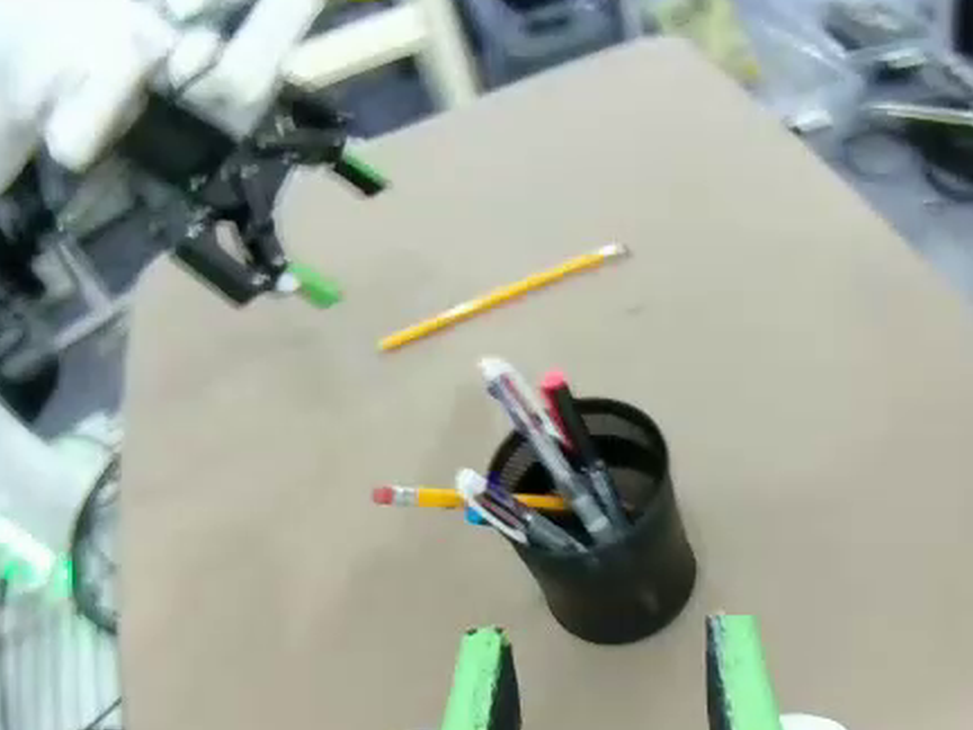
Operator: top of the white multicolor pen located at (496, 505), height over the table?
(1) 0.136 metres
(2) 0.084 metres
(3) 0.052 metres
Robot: 1
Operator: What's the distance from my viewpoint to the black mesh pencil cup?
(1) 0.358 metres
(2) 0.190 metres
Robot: 1
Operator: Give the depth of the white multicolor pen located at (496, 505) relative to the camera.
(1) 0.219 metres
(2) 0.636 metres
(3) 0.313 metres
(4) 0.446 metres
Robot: 3
